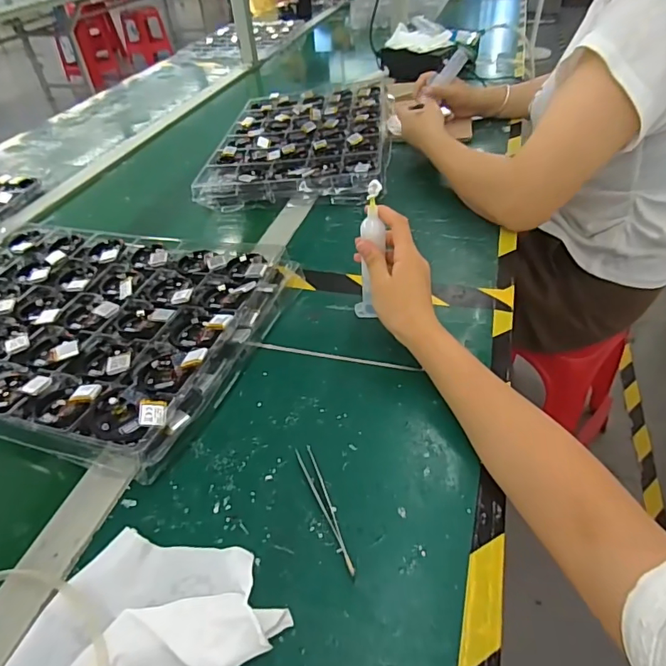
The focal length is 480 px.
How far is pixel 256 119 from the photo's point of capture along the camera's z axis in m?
0.977

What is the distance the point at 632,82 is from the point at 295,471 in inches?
21.90

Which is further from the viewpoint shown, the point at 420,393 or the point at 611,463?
the point at 611,463

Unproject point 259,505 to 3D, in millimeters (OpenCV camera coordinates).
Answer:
(-58, 138, 388)

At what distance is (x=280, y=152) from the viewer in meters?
0.838

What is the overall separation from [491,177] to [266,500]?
1.659ft

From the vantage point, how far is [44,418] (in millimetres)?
421

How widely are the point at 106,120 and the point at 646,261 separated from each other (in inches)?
47.24

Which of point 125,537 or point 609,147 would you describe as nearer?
point 125,537

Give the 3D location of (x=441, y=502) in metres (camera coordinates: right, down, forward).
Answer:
(0.084, 0.131, 0.376)

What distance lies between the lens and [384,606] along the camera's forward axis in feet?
1.071

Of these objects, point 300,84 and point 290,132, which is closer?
point 290,132

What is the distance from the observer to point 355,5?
5.667 ft

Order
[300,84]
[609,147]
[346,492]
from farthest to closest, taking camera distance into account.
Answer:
1. [300,84]
2. [609,147]
3. [346,492]

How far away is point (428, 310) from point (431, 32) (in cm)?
108.6

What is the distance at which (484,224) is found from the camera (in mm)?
670

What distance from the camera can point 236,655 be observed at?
29.3cm

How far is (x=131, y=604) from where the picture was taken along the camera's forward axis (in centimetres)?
33.1

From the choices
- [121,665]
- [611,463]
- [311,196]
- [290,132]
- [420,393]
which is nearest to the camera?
[121,665]

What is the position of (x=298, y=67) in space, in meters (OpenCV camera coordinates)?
(-0.182, -1.386, 2.531)

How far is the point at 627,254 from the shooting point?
74.1cm

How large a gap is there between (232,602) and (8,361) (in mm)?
349

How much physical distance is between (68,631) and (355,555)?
0.198 metres
